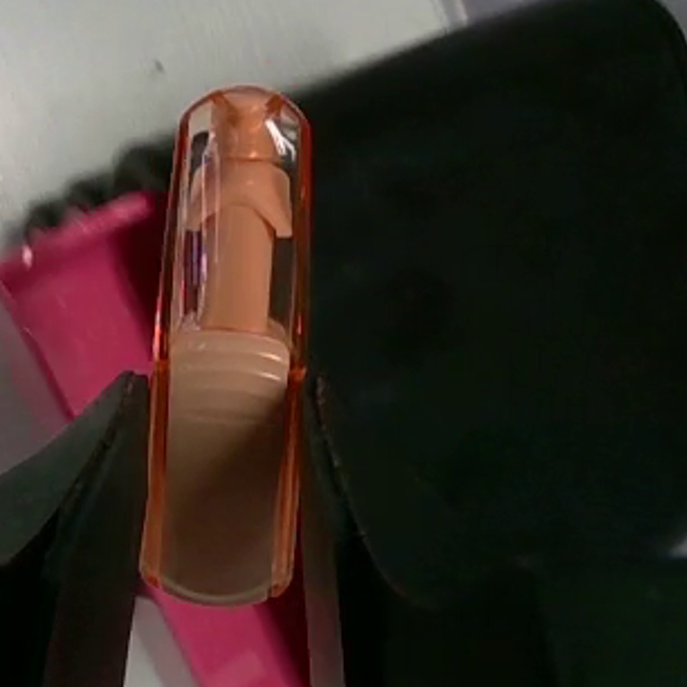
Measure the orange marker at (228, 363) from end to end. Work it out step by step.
Actual size ≈ 8.0 cm
Edges: (215, 602), (245, 88)
Size in pixels = √((245 − 215)² + (602 − 88)²) = 515 px
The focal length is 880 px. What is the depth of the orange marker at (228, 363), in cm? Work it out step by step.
Depth = focal length × actual size / size in pixels = 880 × 8.0 / 515 = 13.7 cm
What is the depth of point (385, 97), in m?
0.24
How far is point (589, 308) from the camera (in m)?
0.27
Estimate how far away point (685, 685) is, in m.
0.03
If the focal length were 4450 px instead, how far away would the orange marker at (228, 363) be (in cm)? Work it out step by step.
Depth = focal length × actual size / size in pixels = 4450 × 8.0 / 515 = 69.1 cm
